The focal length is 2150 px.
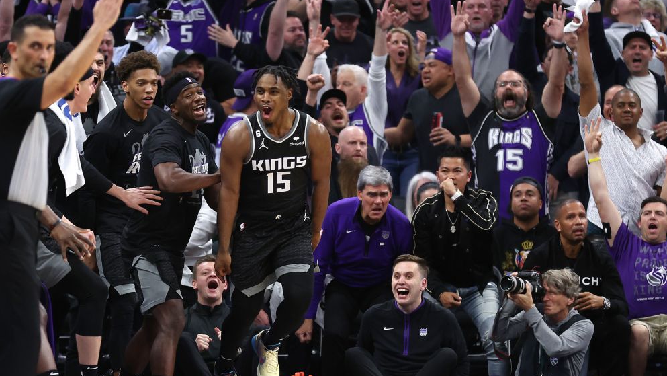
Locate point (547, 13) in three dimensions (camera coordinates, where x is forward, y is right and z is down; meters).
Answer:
(23.12, 2.30, -1.88)

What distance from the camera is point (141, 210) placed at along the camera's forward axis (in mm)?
14477

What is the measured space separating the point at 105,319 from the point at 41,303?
13.8ft

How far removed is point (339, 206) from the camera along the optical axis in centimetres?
1883

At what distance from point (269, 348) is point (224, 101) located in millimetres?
8081

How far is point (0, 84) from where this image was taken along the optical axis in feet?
34.3

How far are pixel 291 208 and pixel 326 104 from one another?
674 cm

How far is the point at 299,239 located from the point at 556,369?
3323mm

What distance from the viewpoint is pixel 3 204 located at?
10265 millimetres

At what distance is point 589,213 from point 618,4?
153 inches

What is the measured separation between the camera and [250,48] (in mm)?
23509

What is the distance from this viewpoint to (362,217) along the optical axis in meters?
18.5

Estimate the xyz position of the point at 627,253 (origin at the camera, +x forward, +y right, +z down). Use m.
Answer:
(18.35, 2.51, 0.56)

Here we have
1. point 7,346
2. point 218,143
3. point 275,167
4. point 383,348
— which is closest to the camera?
point 7,346

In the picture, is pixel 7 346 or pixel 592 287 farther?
pixel 592 287

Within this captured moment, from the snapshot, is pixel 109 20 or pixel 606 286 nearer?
pixel 109 20

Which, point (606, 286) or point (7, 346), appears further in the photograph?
point (606, 286)

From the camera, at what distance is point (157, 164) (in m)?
14.4

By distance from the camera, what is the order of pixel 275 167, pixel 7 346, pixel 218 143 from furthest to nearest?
pixel 218 143
pixel 275 167
pixel 7 346

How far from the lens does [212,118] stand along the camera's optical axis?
71.0ft

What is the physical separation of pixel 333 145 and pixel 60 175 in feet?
24.2

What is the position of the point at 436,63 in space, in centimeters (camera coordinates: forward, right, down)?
(2122, 102, -123)

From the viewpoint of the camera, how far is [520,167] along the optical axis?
1959 cm
